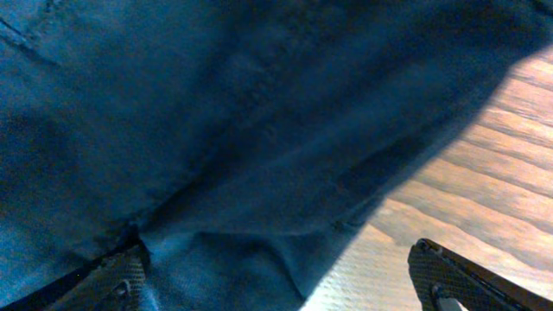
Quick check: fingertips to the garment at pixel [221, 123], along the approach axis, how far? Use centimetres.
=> 3.8 centimetres
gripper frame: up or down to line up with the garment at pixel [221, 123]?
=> up
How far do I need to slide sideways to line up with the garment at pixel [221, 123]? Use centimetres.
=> left 2.3 centimetres
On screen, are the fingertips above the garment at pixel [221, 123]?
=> no
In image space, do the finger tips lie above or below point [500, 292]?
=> above
